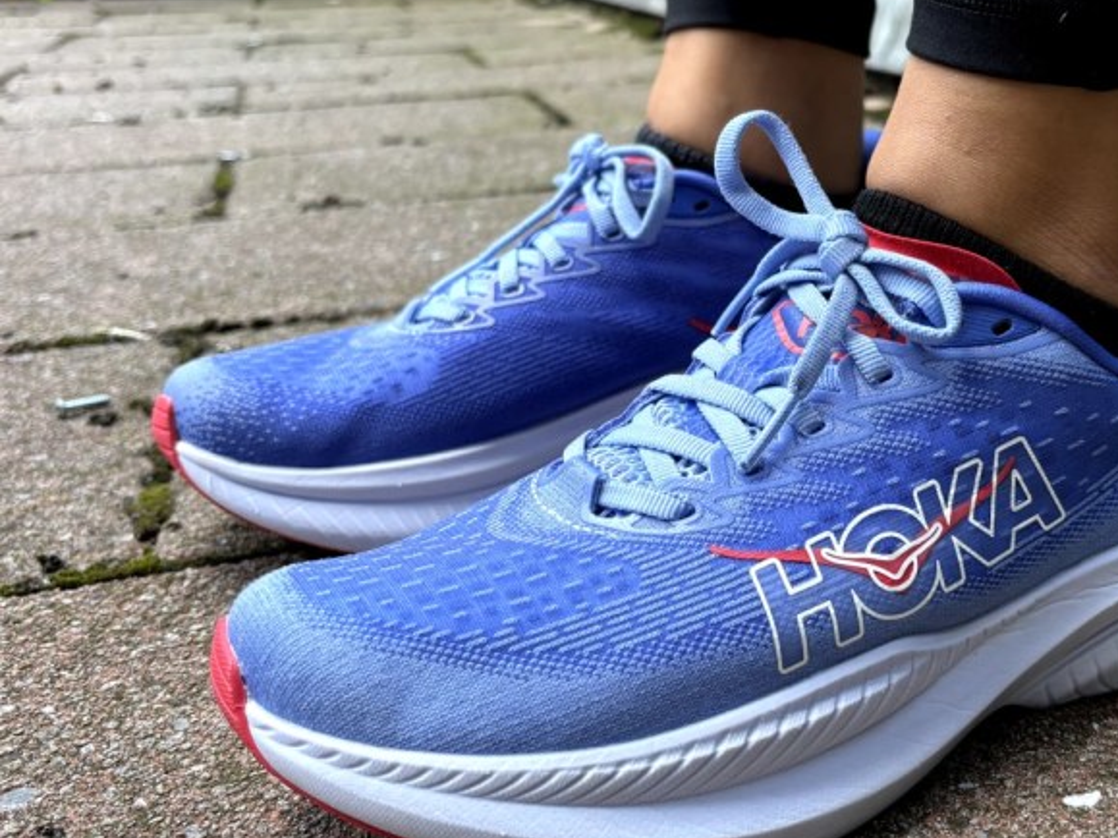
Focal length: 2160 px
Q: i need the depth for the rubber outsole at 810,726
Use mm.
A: I'd say 487 mm.
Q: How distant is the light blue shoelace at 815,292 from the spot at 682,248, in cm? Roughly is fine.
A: It comes to 14 cm.
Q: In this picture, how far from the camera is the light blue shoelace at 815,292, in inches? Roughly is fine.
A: The depth is 20 in.
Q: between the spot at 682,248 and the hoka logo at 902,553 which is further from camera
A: It's the spot at 682,248.
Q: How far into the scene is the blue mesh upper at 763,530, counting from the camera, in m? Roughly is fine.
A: 0.50 m from the camera.
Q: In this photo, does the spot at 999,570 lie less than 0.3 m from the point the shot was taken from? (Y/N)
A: N.
